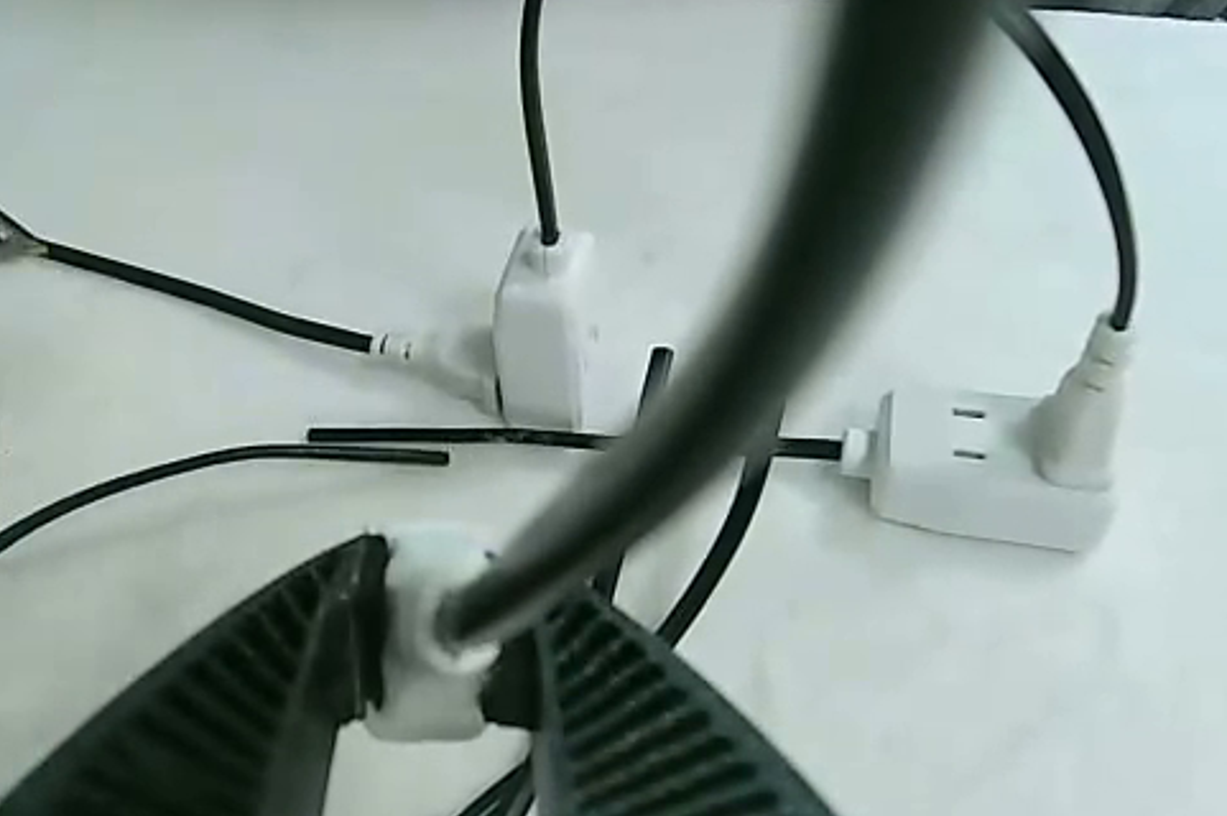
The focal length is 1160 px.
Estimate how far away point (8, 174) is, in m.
0.394
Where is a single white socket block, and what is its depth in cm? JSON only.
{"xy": [542, 332], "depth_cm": 26.4}
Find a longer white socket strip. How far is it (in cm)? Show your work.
Location: (962, 467)
Edges: (970, 535), (990, 396)
Span in pixels = √((990 - 970)² + (535 - 396)²) = 140 px
Actual span ≈ 3.2 cm
Distance from the camera = focal length · actual span / span in pixels = 1160 · 3.2 / 140 = 26.5 cm
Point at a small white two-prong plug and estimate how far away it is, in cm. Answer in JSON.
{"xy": [419, 682], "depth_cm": 12.2}
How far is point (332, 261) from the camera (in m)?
0.347
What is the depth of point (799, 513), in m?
0.271
